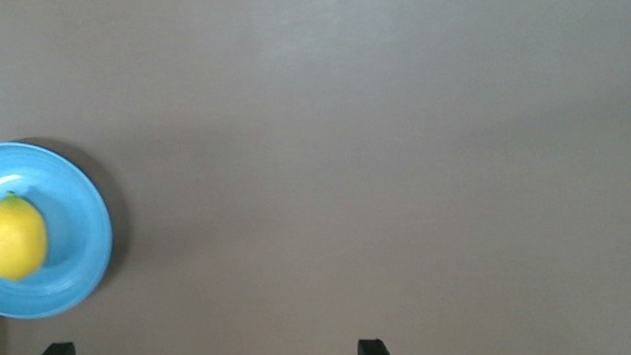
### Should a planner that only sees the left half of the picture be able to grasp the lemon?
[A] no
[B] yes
[B] yes

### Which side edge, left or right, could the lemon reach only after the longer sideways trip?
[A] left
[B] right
[B] right

